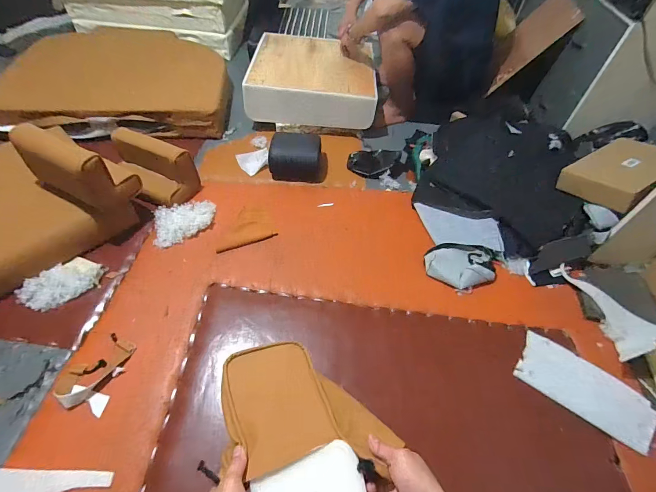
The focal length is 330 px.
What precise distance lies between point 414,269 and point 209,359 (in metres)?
0.617

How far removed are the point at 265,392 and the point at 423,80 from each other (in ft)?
4.620

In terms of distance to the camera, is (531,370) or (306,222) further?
(306,222)

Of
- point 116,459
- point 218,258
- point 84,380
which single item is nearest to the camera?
point 116,459

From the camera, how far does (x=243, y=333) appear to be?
33.71 inches

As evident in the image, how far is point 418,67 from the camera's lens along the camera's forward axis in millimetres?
1417

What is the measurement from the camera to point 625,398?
2.544 ft

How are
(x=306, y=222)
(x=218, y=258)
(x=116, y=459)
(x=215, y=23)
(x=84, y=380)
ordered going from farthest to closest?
(x=215, y=23), (x=306, y=222), (x=218, y=258), (x=84, y=380), (x=116, y=459)

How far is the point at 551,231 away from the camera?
104.1 cm

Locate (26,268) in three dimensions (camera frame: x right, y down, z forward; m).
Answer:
(-0.916, 0.067, 1.001)

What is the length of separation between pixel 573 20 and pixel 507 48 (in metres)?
0.310

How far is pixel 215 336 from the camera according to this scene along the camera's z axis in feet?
2.788

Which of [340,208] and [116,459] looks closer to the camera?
[116,459]

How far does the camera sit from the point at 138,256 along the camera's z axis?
99.2cm

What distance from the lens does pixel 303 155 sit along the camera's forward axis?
118.8cm

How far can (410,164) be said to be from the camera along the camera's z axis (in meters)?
1.307

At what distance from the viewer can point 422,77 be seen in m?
1.434

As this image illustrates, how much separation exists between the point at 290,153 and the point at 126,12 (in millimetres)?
1508

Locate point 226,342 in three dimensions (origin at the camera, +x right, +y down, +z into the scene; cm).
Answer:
(-25.8, 24.4, 84.0)

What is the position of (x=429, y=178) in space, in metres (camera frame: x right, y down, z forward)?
(0.366, -0.243, 1.198)

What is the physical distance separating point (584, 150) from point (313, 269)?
1067 mm

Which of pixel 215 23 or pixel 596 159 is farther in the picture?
pixel 215 23

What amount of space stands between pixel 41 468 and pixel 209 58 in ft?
6.277
